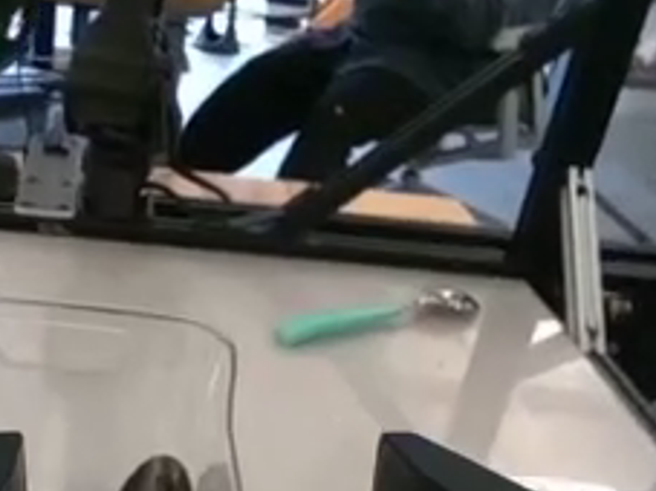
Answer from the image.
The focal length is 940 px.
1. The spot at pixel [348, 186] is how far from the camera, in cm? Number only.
79.2
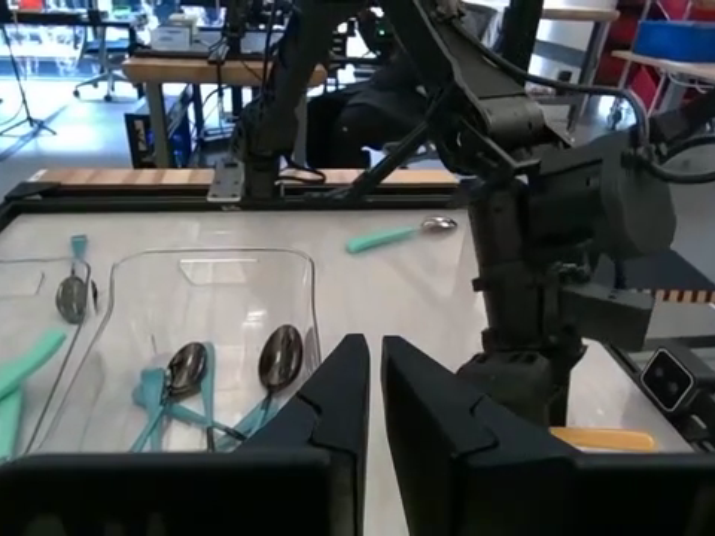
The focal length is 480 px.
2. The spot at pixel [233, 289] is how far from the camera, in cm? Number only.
55.1
